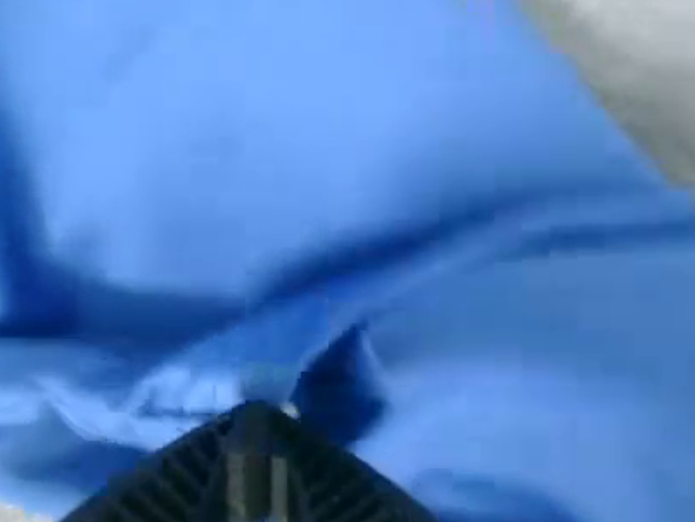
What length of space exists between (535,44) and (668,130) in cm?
2.6

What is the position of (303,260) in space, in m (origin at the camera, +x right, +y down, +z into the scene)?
(-0.008, 0.000, 0.136)

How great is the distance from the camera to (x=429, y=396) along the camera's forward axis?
138 mm

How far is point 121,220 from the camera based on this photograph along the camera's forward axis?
0.447ft

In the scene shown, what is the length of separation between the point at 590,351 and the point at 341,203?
0.164 ft

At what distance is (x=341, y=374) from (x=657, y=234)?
0.057 m

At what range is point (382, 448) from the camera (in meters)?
0.143

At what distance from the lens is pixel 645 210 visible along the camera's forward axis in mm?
126

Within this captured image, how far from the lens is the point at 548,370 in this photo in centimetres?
13.6

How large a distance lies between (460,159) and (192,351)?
58mm

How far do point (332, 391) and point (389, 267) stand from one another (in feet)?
0.083

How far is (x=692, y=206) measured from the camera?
126mm

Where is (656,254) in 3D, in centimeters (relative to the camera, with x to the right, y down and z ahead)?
(5.0, -0.1, 12.9)

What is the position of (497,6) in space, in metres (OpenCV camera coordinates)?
(0.022, -0.038, 0.120)

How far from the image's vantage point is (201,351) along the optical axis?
13.9cm

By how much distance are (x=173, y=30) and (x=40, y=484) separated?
8.7 cm

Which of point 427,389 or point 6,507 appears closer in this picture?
point 427,389

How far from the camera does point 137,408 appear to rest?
0.139 metres

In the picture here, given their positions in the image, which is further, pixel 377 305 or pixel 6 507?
pixel 6 507

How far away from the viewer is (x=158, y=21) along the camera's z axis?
12.0 cm
